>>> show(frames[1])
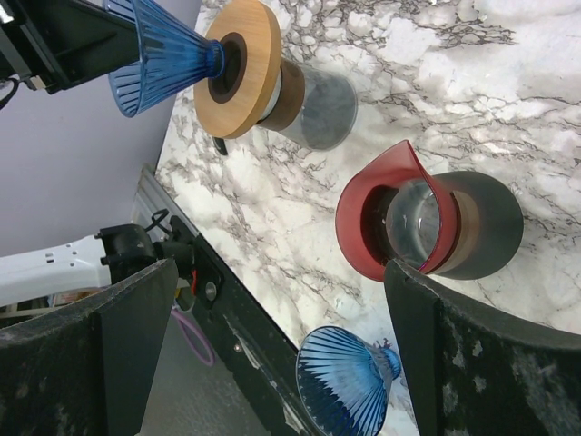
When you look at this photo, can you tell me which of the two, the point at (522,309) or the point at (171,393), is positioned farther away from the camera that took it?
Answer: point at (171,393)
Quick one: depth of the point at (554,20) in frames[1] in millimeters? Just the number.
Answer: 262
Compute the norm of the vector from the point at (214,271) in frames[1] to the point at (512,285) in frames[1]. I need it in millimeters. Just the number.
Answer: 417
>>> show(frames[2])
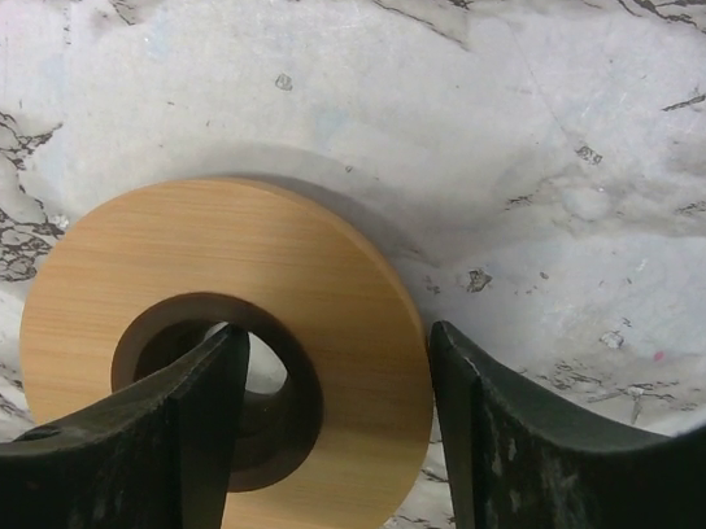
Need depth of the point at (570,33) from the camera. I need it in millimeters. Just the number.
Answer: 116
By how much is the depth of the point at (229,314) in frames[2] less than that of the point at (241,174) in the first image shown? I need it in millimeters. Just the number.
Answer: 401
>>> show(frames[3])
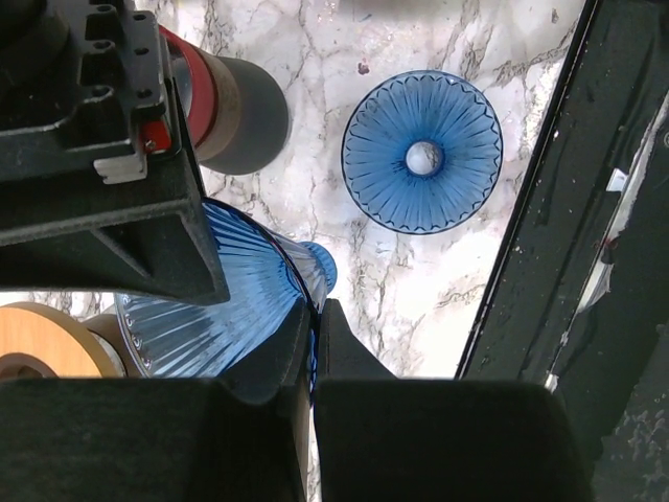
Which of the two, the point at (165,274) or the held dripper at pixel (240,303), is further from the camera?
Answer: held dripper at pixel (240,303)
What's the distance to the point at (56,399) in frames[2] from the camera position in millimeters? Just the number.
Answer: 152
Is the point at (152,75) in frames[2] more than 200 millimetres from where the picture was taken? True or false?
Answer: False
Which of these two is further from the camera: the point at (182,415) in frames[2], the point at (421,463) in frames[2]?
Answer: point at (421,463) in frames[2]
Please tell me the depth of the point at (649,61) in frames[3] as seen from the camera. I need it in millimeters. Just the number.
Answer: 278
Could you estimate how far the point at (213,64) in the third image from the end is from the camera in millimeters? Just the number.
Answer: 299
